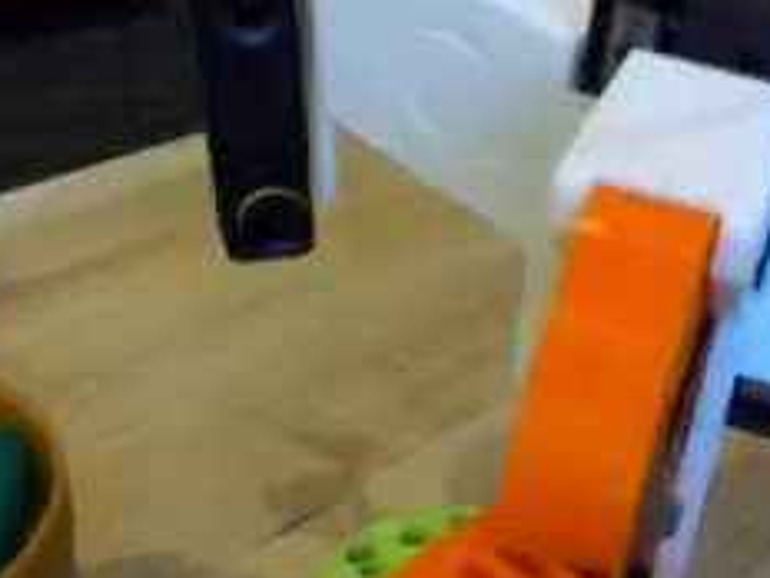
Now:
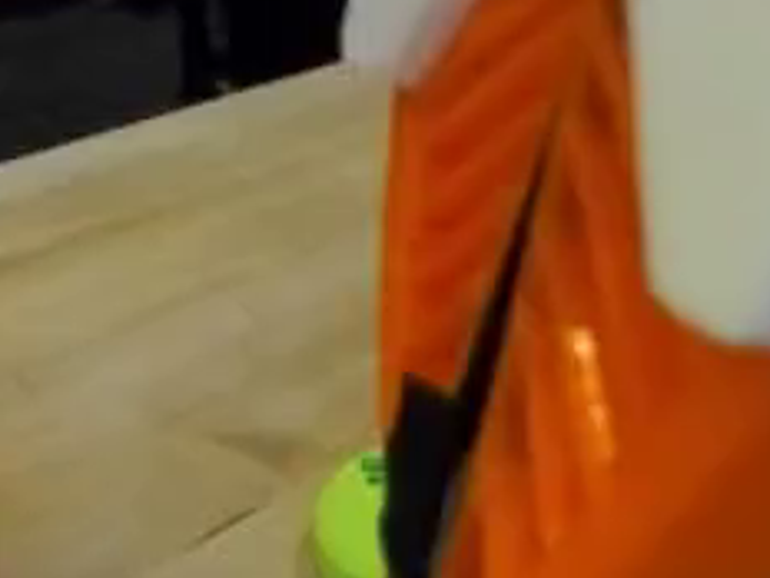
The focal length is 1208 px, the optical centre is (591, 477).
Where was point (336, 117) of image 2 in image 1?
hidden
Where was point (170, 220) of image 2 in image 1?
hidden
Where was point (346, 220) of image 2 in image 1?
[416, 224]
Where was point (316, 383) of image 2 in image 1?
[386, 384]
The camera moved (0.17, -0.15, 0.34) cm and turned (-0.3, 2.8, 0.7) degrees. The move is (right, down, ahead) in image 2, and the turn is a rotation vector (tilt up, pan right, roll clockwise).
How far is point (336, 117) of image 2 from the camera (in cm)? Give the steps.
Match in image 1: hidden, so can't triangulate
Depth ≈ 73.7 cm
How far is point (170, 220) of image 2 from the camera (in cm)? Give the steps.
Match in image 1: hidden, so can't triangulate
Depth ≈ 61.0 cm
